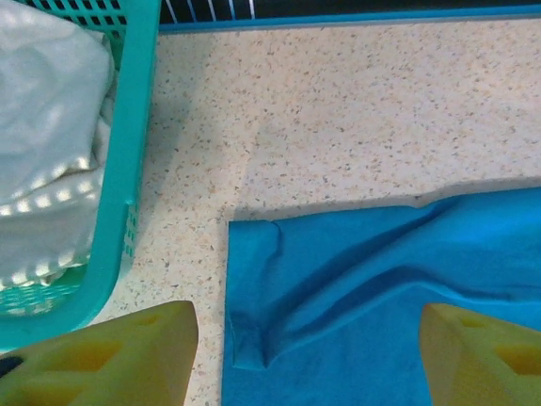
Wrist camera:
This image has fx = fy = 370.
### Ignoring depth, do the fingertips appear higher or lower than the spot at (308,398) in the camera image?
higher

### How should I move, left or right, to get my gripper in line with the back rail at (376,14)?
right

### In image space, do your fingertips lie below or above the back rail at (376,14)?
below

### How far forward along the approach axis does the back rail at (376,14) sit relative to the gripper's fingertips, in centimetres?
about 31.7 cm

